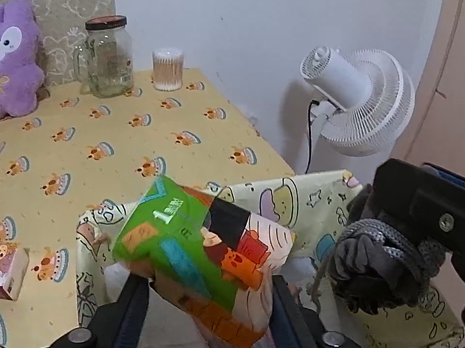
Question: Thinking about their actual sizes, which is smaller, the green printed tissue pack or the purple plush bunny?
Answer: the green printed tissue pack

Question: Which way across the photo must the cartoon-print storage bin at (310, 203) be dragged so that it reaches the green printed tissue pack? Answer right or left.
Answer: left

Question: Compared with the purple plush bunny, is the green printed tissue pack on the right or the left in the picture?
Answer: right

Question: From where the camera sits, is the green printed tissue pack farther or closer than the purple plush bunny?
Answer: closer

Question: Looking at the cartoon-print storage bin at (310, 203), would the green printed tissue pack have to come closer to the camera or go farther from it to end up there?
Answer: farther

